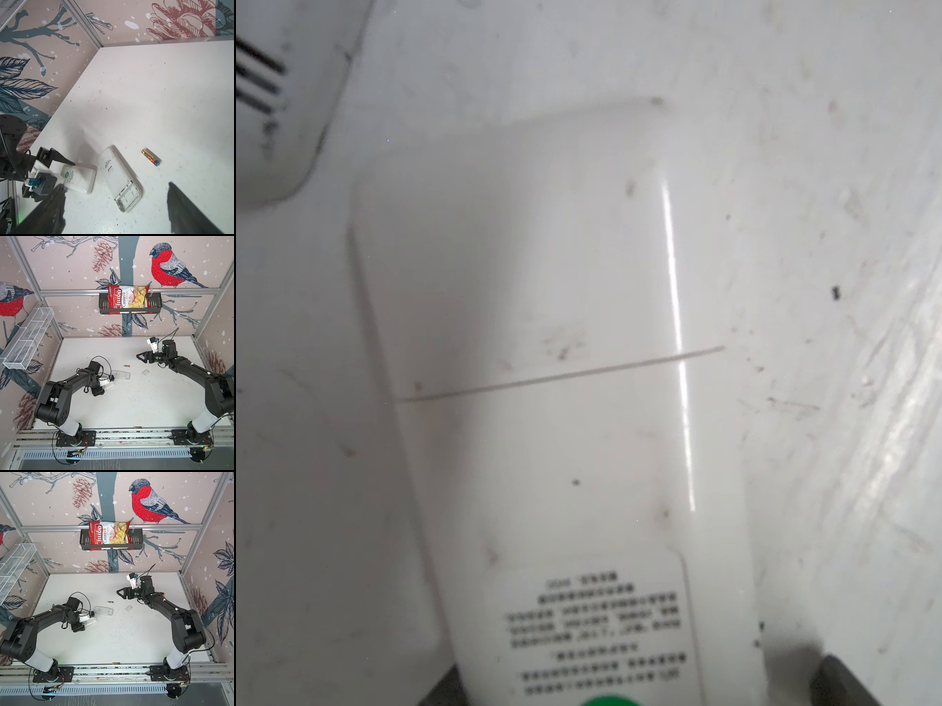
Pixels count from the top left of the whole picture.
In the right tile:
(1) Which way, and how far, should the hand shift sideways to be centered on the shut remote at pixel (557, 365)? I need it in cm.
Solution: 1.2 cm left or so.
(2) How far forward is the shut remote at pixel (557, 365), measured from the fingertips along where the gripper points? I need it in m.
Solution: Around 0.006 m forward.
